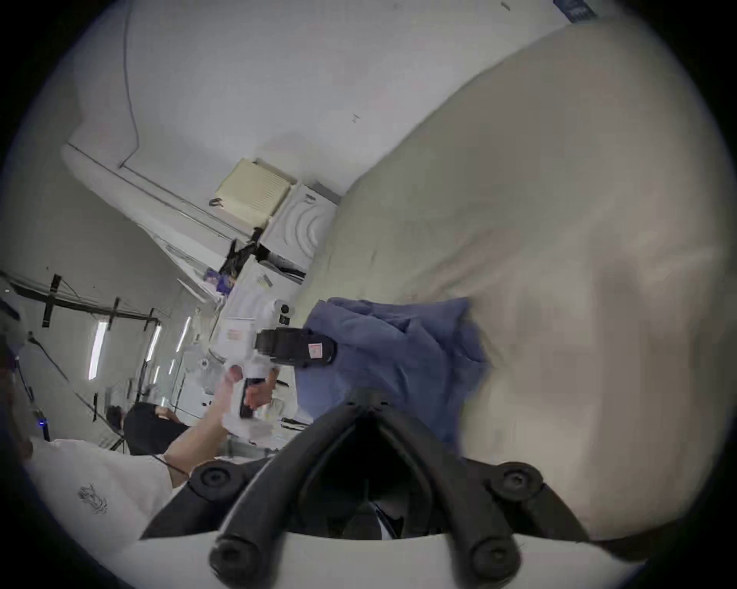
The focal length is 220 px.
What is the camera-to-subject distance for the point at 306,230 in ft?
4.436

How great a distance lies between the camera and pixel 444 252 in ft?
0.875

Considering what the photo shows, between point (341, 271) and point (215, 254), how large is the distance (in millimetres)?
1887

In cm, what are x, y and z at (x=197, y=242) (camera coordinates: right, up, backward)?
(-167.2, 51.3, -166.3)

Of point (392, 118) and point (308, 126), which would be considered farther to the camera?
point (308, 126)

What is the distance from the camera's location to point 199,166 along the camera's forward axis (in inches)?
60.17

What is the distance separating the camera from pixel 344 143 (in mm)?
1103

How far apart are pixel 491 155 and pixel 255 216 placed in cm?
151.9

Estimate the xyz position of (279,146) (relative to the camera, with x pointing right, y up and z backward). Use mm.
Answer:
(-624, 1043, -1221)

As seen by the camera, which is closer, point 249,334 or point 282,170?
point 249,334

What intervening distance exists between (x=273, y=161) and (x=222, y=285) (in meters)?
1.013

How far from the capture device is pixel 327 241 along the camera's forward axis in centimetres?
103.1

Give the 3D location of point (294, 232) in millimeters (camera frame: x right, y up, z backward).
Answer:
(-469, 399, -1307)

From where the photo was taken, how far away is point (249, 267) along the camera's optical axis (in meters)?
1.133

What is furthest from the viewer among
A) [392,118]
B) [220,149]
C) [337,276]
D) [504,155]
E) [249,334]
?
[220,149]

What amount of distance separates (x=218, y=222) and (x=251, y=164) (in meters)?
0.802

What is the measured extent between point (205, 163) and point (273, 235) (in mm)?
1384

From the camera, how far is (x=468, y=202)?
261 mm

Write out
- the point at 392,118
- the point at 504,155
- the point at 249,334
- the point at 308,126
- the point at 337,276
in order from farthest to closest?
the point at 308,126
the point at 392,118
the point at 337,276
the point at 249,334
the point at 504,155

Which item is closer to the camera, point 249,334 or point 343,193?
point 249,334

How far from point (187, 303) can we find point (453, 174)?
3.662 m

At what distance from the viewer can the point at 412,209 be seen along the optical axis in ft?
1.304

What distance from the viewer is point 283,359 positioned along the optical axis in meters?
0.302
